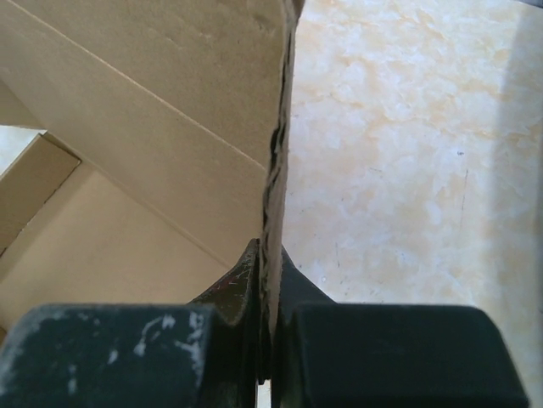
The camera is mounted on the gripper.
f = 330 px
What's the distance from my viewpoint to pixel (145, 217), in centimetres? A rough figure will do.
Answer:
35
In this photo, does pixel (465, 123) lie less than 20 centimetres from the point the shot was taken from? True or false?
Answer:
False
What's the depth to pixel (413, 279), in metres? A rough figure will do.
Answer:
0.33
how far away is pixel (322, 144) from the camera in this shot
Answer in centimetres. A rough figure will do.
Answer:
36
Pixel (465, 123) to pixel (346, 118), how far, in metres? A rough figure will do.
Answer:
0.13
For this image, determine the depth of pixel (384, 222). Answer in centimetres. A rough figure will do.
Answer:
34
